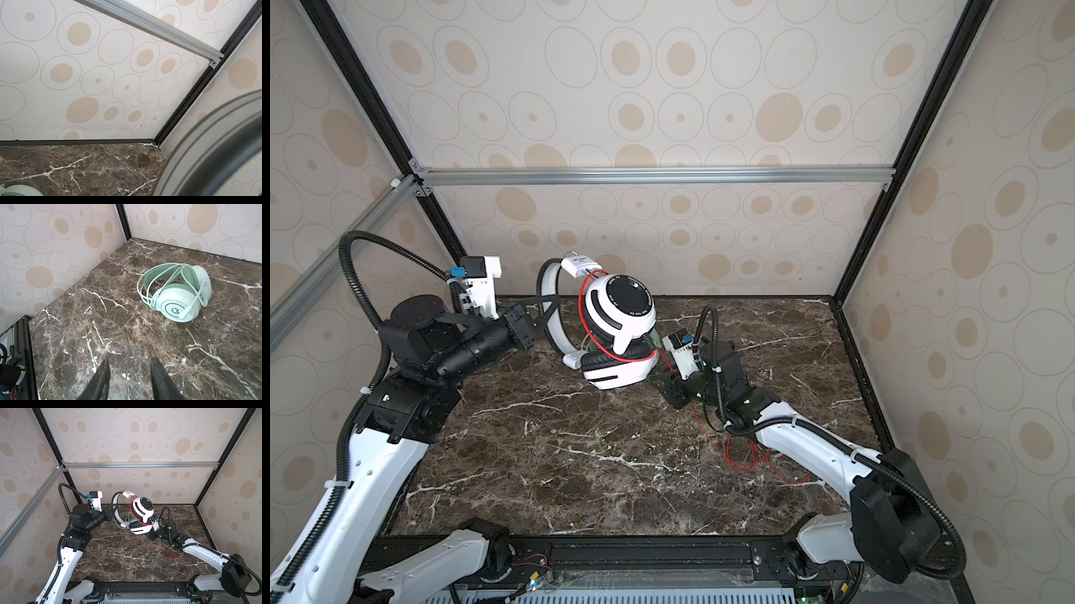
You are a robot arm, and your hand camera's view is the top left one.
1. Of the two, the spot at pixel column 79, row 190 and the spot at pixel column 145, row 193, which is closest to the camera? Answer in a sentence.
The spot at pixel column 79, row 190 is the nearer one.
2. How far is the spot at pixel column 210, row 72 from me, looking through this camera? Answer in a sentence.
I'd estimate 894 mm.
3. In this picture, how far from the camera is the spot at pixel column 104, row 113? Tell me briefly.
Looks like 799 mm.
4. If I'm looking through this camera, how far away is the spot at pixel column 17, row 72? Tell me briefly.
Roughly 566 mm from the viewpoint.
